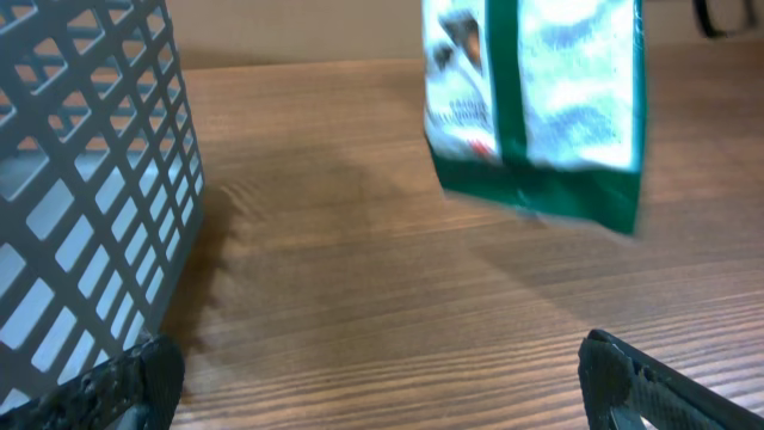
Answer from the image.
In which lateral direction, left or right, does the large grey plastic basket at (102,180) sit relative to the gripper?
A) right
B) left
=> B
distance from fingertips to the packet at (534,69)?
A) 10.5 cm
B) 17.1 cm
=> B
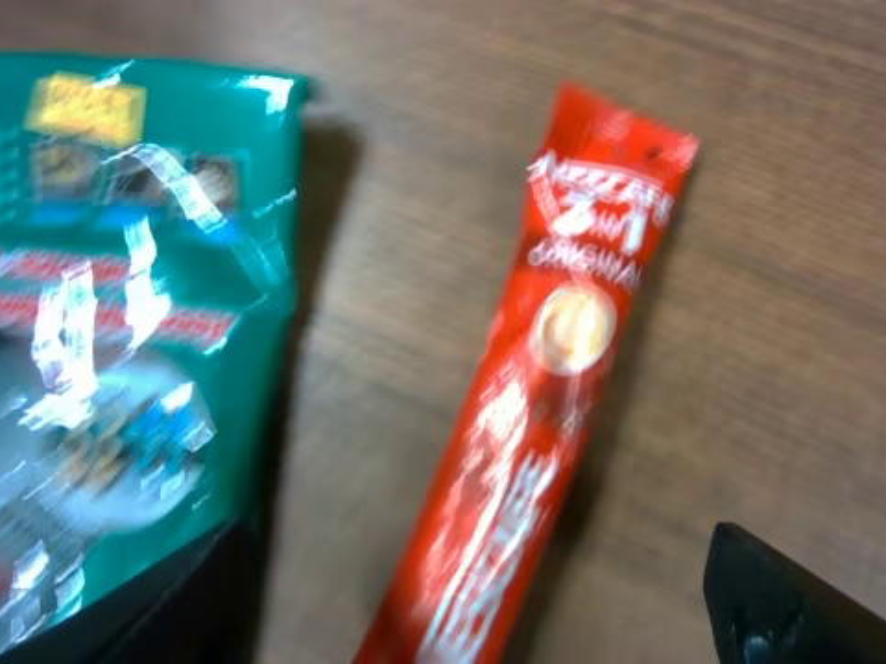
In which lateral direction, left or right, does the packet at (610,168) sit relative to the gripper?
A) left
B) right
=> B
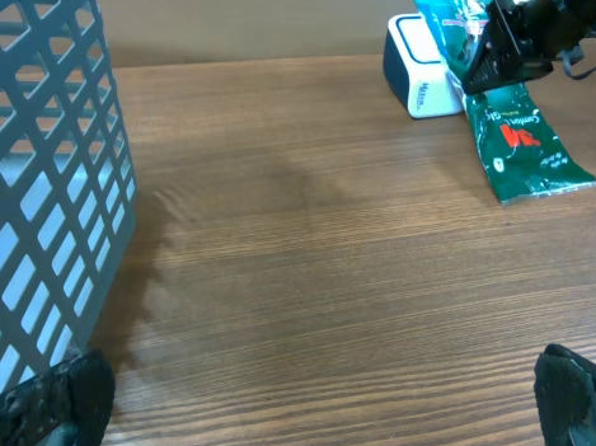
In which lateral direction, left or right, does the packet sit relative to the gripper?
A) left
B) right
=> B
